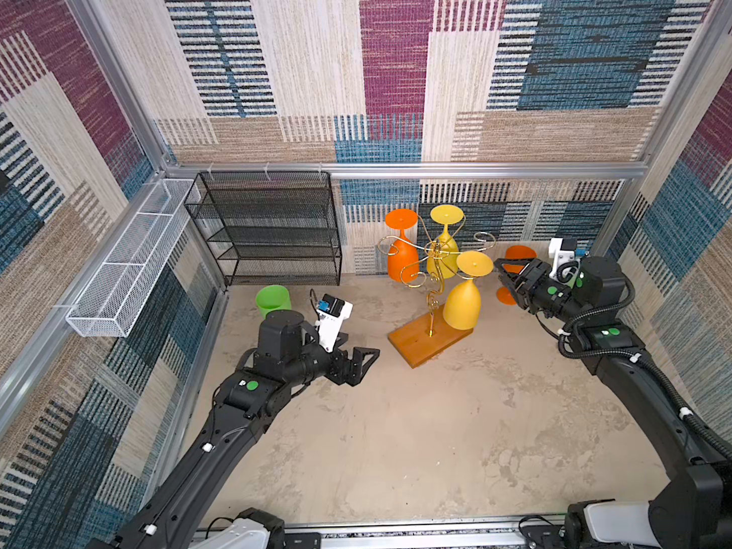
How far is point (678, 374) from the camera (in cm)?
89.8
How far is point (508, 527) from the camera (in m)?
0.795
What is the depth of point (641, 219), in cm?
102.1
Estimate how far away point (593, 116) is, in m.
0.901
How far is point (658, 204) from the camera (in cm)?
94.9
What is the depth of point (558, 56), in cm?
79.8
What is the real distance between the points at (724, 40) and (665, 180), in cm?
27.6
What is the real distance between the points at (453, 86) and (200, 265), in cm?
85.6
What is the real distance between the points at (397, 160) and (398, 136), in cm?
6.1
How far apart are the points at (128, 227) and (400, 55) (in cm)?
66.4
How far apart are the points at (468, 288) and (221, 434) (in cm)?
55.4
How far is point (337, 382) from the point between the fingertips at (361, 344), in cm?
11.2
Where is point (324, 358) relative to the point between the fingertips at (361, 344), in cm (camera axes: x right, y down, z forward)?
-5.5, 1.5, -10.3
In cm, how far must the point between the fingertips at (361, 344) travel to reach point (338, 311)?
12.5
